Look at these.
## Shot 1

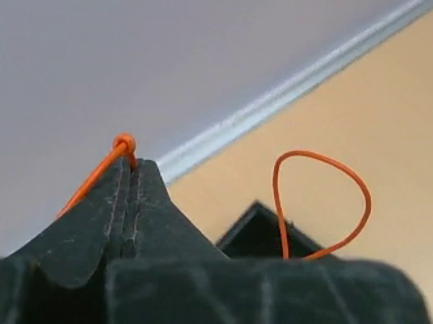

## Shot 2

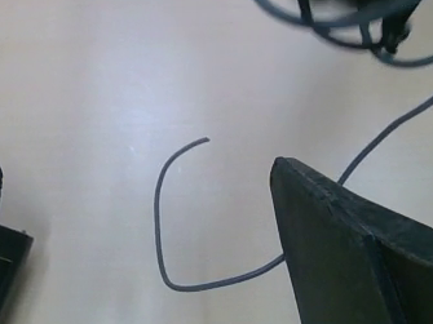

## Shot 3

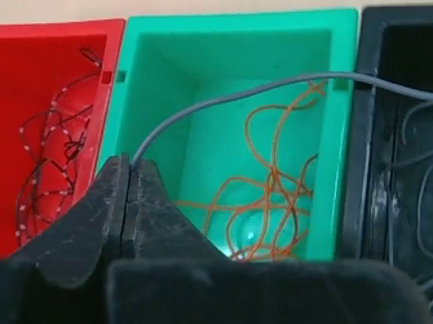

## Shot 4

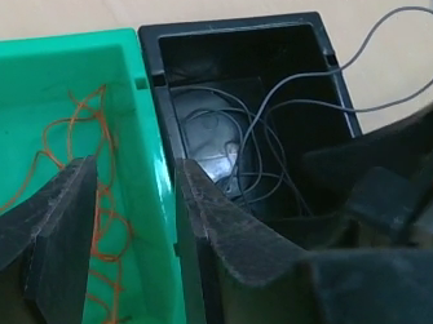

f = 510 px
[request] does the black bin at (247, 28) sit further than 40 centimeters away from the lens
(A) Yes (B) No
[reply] B
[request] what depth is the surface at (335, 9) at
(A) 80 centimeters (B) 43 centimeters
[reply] B
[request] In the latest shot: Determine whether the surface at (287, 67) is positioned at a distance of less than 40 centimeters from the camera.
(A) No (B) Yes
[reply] B
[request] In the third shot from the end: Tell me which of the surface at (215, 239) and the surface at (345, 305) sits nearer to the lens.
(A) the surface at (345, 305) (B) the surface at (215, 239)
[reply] A
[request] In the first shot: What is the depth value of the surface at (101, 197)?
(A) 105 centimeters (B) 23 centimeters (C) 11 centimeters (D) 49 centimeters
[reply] C
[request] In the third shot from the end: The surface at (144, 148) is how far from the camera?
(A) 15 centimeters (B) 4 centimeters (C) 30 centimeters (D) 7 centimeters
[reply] C
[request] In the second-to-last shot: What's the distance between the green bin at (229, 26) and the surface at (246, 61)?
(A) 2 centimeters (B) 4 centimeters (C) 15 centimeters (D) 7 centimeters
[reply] B
